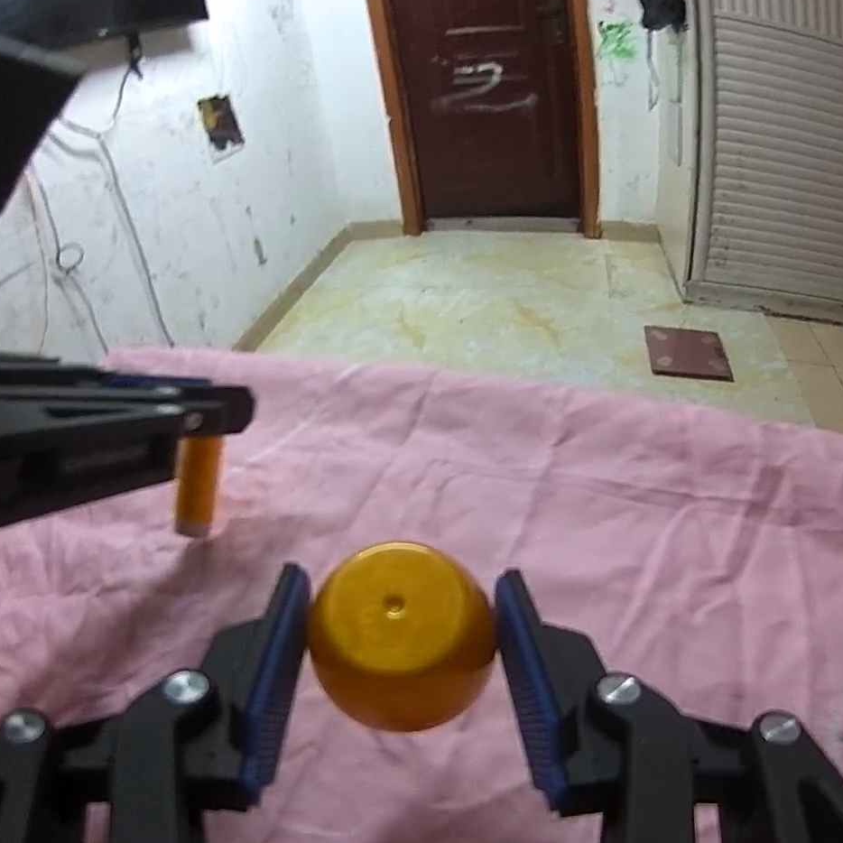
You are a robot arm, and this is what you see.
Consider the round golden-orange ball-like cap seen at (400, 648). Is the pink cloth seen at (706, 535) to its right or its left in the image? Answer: Right
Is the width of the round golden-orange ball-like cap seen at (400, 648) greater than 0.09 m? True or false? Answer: False
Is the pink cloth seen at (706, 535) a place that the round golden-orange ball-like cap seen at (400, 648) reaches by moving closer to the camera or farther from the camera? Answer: Farther
